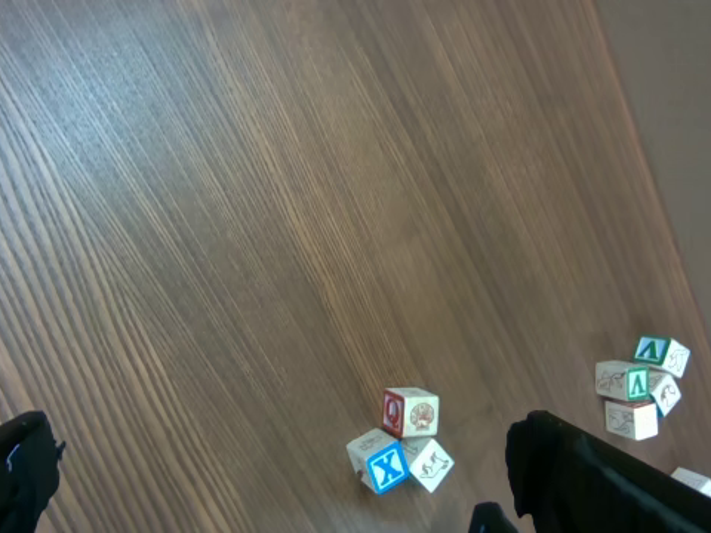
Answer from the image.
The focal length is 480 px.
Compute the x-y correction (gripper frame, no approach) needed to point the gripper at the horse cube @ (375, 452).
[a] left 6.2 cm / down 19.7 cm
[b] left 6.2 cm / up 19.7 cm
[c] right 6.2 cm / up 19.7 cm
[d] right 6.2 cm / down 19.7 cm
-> [d] right 6.2 cm / down 19.7 cm
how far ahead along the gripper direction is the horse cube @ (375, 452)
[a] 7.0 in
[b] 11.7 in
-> [a] 7.0 in
